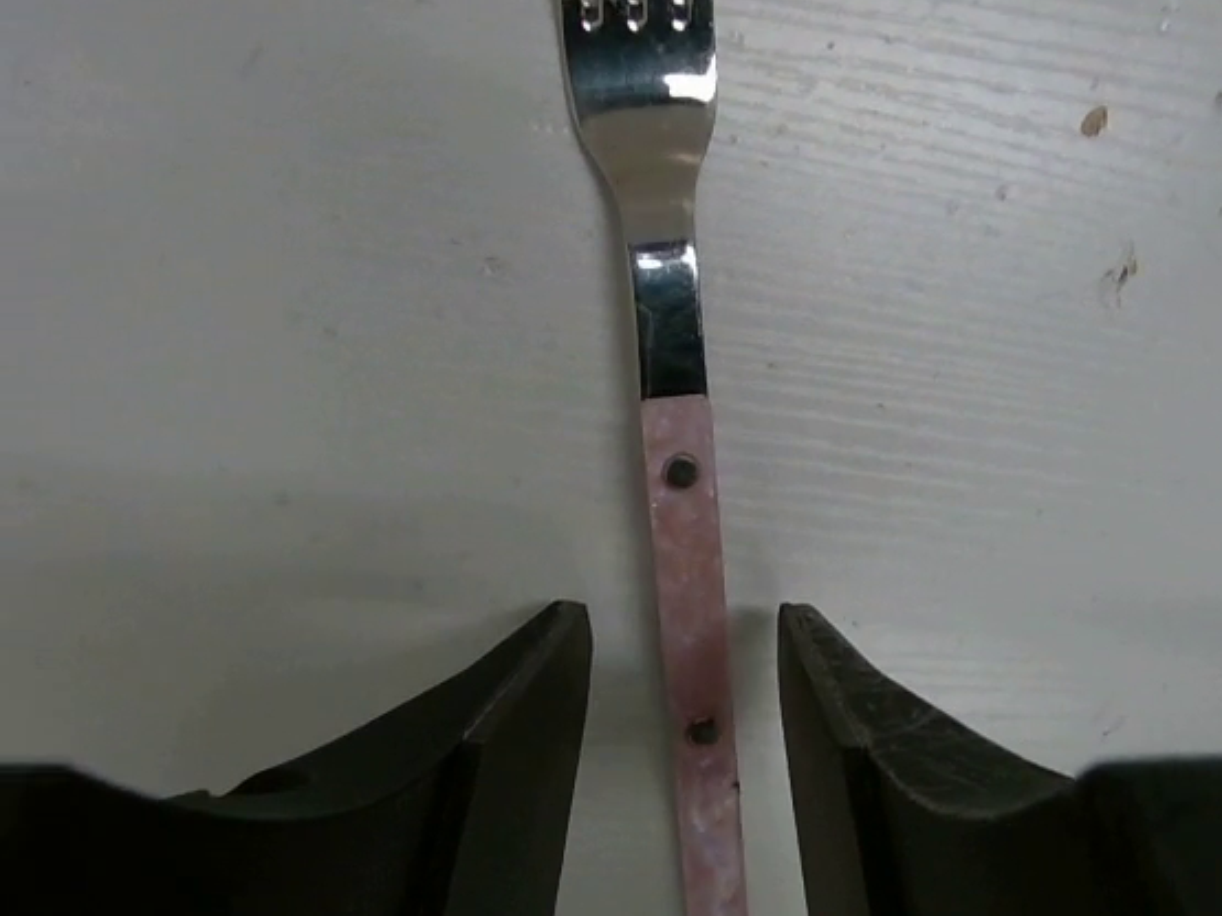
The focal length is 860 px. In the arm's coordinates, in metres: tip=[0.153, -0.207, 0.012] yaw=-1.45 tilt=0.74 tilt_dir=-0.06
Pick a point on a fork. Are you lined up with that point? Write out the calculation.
Fork: pixel (683, 529)
Spot straight below the gripper: (676, 612)
Gap right in the image ≈ 0.001 m
Gap up in the image ≈ 0.015 m
Image right, in the arm's axes = (cos(yaw), sin(yaw)) = (cos(-1.45), sin(-1.45)) = (0.121, -0.993)
Image up, in the arm's axes = (-sin(yaw), cos(yaw)) = (0.993, 0.121)
Move = gap right × image right + gap up × image up = 0.001 × (0.121, -0.993) + 0.015 × (0.993, 0.121) = (0.015, 0.001) m
Target = tip + move = (0.153, -0.207) + (0.015, 0.001) = (0.168, -0.206) m
Distance to move = √(0.015² + 0.001²) = 0.015 m
Lined up (within 0.02 m)? 0.015 < 0.02, so yes
